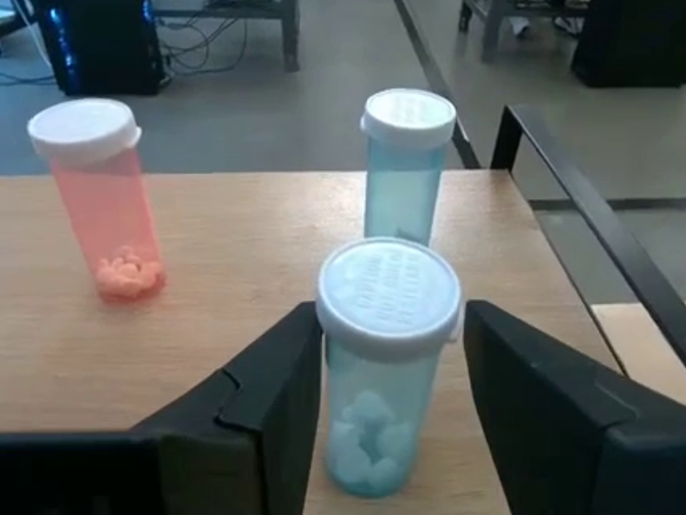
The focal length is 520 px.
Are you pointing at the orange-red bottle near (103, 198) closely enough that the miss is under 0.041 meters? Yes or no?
No.
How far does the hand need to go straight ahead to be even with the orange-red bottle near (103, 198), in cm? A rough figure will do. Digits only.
4
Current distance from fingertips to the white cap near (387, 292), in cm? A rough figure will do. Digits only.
2
